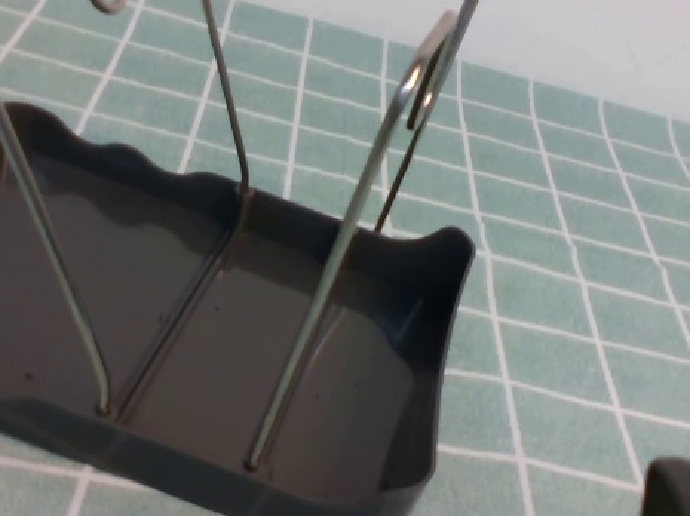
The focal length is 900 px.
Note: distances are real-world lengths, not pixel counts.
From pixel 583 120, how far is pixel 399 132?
15.6 centimetres

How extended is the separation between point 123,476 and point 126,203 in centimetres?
14.5

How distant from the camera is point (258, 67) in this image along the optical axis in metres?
0.529

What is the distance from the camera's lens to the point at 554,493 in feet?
1.143

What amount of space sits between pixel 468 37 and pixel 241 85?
0.575 ft

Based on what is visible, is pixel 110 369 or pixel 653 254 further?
pixel 653 254

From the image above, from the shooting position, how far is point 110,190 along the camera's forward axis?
0.408 metres

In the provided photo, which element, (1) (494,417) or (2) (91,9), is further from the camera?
(2) (91,9)

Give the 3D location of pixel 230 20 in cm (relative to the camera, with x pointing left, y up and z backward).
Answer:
(7.0, 14.7, -56.1)

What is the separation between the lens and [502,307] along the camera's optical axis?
16.85 inches

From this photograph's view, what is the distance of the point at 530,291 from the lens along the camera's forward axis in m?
0.445

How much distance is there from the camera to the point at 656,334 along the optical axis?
44.9cm

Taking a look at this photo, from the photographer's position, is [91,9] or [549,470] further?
[91,9]

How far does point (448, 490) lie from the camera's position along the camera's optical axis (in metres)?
0.334

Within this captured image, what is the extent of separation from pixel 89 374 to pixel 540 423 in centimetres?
18.3

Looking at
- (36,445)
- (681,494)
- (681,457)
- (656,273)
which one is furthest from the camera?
(656,273)

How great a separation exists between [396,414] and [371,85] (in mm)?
255

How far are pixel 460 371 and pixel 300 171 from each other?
0.141 meters

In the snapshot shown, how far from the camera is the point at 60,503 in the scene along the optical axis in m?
0.286

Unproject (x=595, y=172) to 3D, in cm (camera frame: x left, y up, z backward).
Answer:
(-15.4, 5.2, -55.6)

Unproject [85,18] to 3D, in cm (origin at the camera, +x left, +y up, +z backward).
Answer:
(14.4, 13.3, -50.8)

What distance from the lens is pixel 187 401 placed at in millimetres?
333

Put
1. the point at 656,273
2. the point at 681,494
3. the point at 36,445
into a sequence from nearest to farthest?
the point at 681,494 → the point at 36,445 → the point at 656,273
